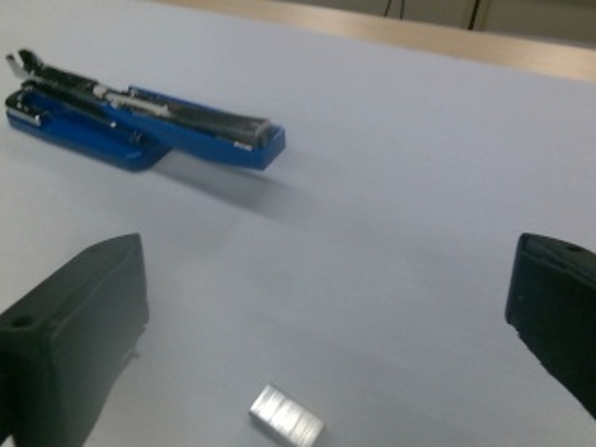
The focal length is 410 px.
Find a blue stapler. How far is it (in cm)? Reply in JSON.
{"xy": [123, 125], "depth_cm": 23.8}
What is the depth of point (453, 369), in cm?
15.2
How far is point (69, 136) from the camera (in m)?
0.254
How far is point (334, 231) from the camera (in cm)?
20.0
